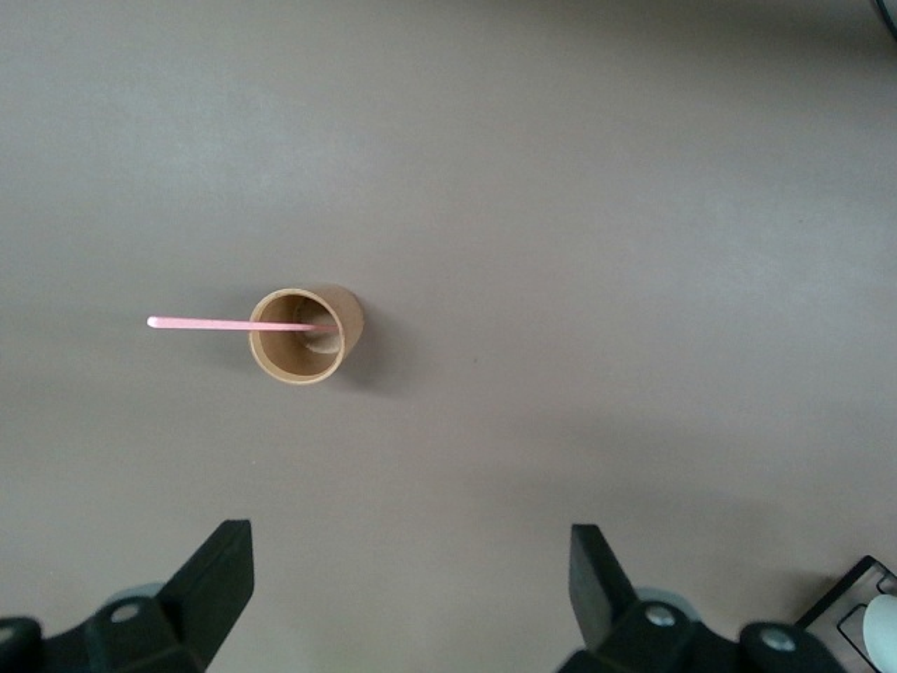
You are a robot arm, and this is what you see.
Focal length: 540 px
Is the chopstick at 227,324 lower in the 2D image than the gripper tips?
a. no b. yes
a
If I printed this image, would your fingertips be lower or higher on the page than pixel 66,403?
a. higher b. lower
b
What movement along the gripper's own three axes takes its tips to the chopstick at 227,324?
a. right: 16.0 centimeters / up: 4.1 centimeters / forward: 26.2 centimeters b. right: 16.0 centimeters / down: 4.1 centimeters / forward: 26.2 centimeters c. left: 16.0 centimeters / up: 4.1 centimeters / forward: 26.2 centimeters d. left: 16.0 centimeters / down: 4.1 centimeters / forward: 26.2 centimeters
c
